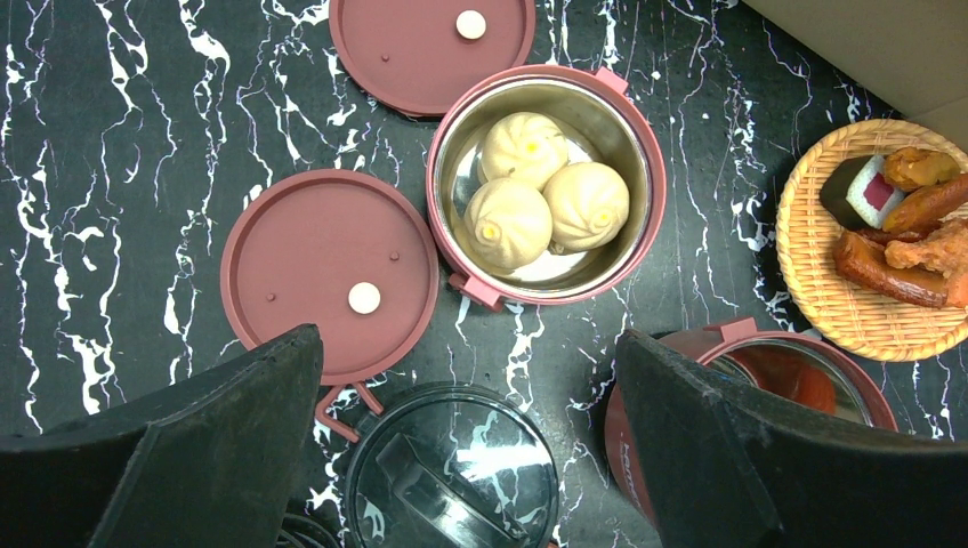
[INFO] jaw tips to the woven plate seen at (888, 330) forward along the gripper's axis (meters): 0.118
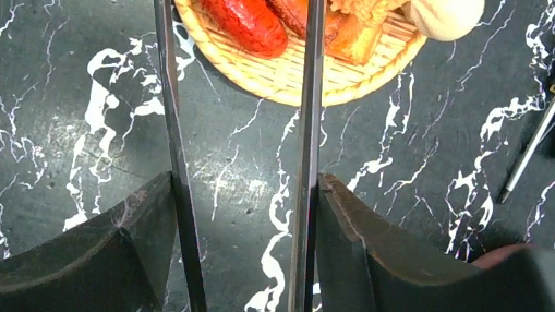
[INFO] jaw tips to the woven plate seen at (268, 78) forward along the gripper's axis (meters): 0.126
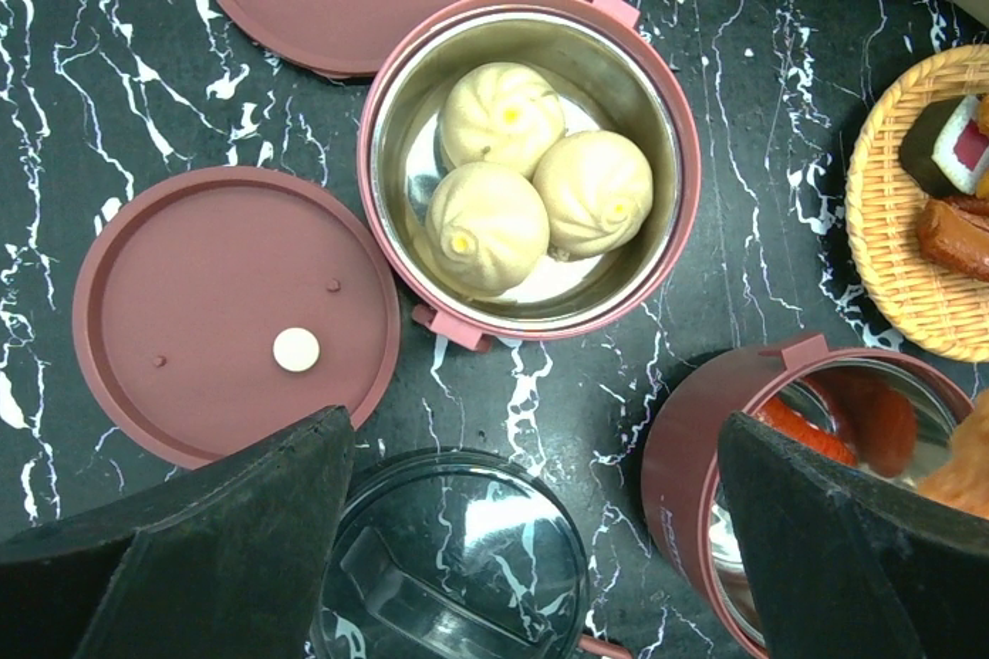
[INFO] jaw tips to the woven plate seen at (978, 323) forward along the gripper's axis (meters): 0.156
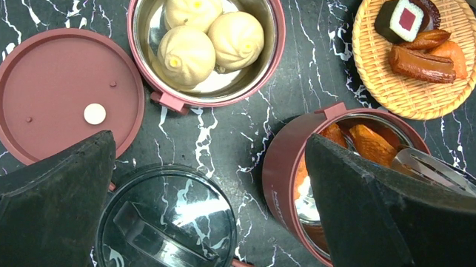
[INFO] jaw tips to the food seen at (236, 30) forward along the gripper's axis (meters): 0.163
